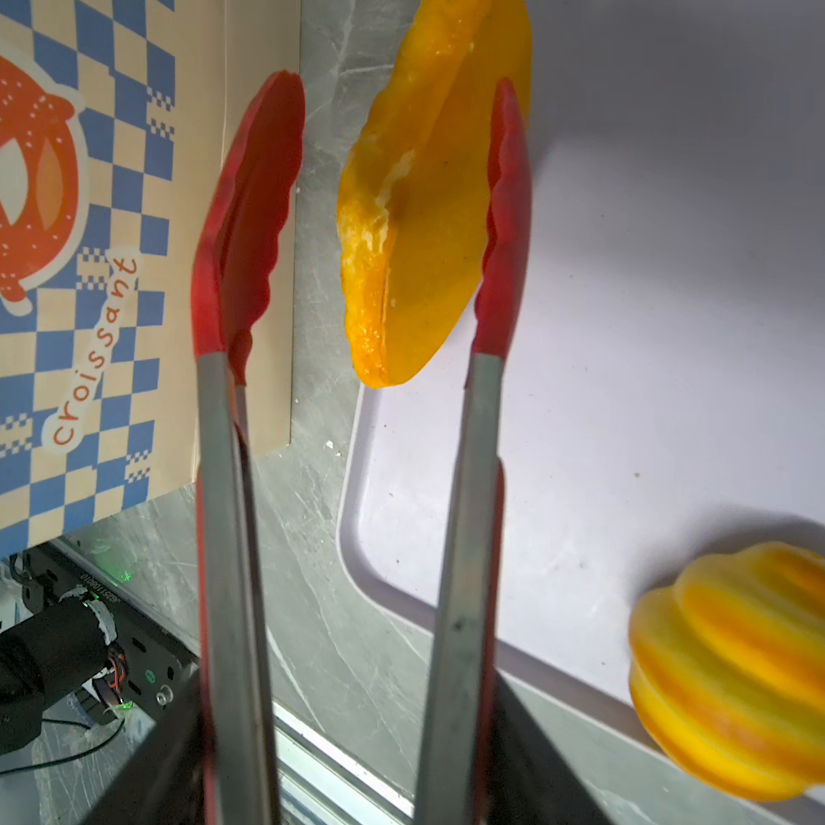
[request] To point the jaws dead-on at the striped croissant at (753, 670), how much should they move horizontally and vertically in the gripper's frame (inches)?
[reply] Move 5.3 inches right and 2.1 inches down.
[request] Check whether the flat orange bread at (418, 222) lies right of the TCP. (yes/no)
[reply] Yes
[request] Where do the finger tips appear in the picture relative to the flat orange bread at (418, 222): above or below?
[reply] In the picture, the finger tips are below the flat orange bread at (418, 222).
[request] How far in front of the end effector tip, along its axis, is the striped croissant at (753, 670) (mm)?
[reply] Still 41 millimetres.
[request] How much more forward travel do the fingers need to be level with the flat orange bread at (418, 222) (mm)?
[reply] About 112 millimetres, forward only.
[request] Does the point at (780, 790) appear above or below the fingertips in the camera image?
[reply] The point at (780, 790) appears below the fingertips in the camera image.
